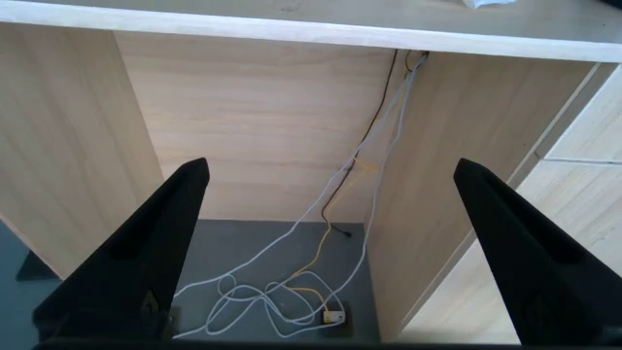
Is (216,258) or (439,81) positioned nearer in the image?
(439,81)

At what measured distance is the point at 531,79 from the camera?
0.433 m

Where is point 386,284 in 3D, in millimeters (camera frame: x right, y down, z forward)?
(227, 296, 1011)

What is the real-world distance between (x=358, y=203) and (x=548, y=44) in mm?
944

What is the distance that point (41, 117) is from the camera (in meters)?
0.527

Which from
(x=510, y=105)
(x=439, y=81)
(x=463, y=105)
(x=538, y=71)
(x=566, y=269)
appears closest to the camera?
(x=566, y=269)

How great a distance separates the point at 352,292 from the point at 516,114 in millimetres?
831

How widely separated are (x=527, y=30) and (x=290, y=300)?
995mm

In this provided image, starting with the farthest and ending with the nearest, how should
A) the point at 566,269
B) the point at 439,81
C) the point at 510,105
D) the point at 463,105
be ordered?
the point at 439,81
the point at 463,105
the point at 510,105
the point at 566,269

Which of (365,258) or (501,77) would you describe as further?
(365,258)

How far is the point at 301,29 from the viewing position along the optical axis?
0.273m

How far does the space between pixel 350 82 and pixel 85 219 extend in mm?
685

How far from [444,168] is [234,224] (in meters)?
0.837

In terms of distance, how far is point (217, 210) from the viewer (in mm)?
1233

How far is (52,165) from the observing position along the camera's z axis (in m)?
0.553

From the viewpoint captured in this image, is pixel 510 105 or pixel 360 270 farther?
pixel 360 270

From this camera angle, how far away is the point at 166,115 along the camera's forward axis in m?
0.926

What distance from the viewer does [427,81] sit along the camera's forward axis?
0.758 metres

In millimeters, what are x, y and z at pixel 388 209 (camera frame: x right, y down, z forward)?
(233, 67, 1009)

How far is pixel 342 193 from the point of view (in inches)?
46.26

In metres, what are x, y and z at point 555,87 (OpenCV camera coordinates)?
(0.291, -0.121, 0.393)

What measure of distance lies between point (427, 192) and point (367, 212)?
0.507m

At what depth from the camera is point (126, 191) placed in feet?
2.701
